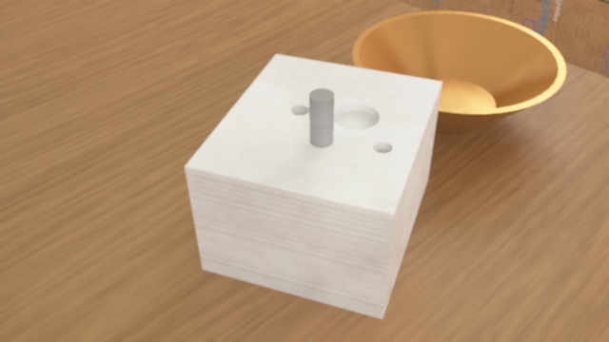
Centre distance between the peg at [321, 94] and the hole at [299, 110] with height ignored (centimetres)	2.6
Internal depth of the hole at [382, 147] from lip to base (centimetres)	0.5
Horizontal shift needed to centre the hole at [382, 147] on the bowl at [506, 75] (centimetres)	13.3
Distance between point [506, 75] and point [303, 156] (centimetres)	19.3
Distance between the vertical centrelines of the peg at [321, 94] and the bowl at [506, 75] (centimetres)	14.2
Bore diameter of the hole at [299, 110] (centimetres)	0.9
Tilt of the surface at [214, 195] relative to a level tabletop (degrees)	90
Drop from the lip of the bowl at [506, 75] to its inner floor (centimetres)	3.2
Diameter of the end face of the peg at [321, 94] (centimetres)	1.0
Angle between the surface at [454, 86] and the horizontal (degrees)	0
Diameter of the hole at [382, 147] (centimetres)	0.8
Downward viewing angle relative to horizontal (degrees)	39
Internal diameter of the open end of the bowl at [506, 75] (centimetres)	11.7
